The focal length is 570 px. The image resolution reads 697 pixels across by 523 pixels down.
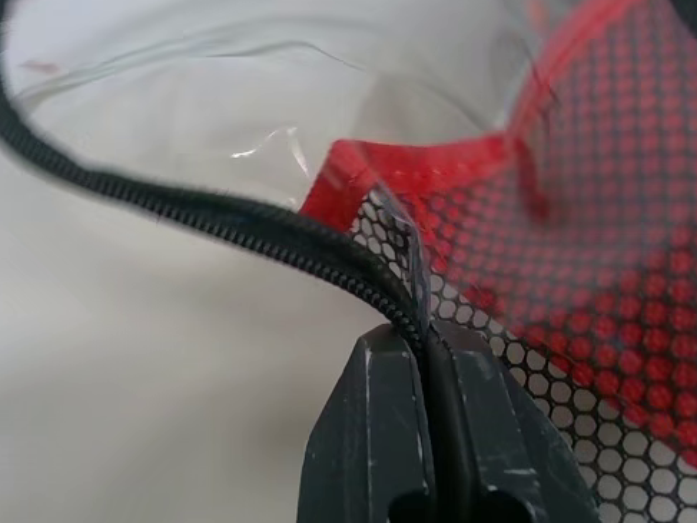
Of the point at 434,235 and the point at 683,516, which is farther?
the point at 434,235

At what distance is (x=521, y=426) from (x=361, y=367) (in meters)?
0.02

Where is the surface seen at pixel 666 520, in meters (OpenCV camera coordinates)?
(0.047, 0.038, 0.079)

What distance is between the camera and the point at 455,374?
7.0cm

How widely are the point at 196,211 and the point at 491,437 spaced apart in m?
0.05

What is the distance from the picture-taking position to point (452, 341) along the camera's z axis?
0.08m

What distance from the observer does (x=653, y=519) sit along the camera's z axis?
0.08 m

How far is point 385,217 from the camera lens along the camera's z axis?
0.12m

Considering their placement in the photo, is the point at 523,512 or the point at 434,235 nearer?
the point at 523,512

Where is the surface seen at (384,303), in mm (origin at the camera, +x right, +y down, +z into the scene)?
(5, 6, 84)

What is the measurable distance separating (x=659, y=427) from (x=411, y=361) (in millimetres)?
44

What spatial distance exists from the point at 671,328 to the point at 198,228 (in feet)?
0.25

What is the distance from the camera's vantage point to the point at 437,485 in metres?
0.06

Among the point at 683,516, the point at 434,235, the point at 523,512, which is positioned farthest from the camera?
the point at 434,235

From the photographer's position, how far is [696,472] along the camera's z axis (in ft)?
0.26

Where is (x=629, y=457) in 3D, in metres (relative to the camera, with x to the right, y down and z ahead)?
(0.044, 0.031, 0.085)

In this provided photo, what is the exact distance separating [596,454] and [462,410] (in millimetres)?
37

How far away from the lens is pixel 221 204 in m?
0.08

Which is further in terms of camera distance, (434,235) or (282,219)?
(434,235)

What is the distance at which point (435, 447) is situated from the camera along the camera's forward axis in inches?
2.63

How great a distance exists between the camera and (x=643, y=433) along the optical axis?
3.35 inches

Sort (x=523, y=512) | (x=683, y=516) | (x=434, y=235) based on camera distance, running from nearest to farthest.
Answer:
1. (x=523, y=512)
2. (x=683, y=516)
3. (x=434, y=235)

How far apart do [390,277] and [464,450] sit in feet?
0.10
